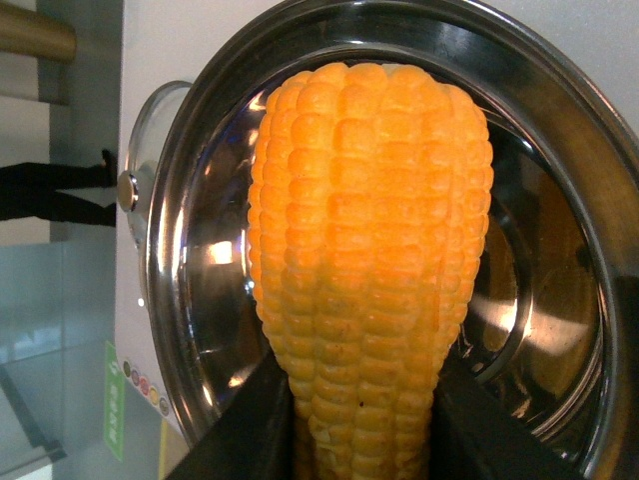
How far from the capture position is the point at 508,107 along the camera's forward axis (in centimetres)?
10.9

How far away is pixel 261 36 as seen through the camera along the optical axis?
5.92 inches

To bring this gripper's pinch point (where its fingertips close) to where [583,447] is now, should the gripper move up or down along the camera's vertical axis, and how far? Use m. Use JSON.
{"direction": "down", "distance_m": 0.033}

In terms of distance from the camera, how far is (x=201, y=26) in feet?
1.315

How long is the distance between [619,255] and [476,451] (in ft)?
0.224

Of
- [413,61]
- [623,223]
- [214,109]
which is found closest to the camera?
[623,223]

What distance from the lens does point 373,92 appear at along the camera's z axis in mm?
71

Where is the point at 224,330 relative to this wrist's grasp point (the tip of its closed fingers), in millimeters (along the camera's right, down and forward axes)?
(-62, 26, 125)

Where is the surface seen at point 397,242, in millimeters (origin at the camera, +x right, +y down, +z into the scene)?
(13, 0, 69)

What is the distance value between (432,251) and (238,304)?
17.5 centimetres

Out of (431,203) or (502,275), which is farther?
(502,275)

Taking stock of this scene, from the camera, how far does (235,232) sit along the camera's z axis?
22.5cm

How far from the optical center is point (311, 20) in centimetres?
13.8

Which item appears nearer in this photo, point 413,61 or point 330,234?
point 330,234

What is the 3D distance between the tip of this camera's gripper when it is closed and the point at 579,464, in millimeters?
73

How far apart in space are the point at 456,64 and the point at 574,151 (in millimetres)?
40

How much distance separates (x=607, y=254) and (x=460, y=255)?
5.5cm

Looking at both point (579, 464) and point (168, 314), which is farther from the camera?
point (168, 314)

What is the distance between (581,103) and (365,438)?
90 millimetres

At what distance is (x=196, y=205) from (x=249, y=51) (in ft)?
0.282

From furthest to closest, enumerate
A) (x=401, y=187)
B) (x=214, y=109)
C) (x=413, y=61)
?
(x=214, y=109) → (x=413, y=61) → (x=401, y=187)

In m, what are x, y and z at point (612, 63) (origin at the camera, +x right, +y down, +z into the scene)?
(0.143, -0.089, 0.193)

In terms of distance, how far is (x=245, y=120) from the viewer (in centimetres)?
18.3

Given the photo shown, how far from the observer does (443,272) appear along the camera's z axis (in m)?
0.072

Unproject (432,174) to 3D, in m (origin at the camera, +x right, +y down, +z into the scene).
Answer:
(0.020, -0.012, 0.069)

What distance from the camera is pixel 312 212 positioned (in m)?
0.071

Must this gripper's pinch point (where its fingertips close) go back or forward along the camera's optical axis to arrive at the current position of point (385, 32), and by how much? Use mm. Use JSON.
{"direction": "forward", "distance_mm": 24}
